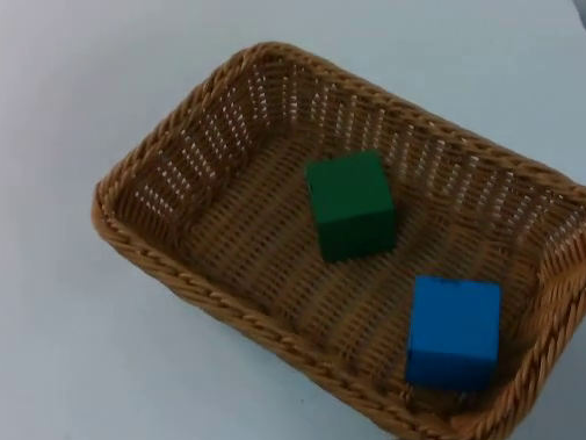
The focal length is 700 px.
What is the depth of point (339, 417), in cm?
44.0
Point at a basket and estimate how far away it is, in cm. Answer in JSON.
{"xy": [204, 206], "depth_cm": 50.3}
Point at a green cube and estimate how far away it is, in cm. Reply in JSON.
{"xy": [348, 188], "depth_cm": 44.5}
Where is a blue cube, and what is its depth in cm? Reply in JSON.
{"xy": [455, 322], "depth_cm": 39.8}
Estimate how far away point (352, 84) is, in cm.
48.3
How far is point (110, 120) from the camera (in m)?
0.562
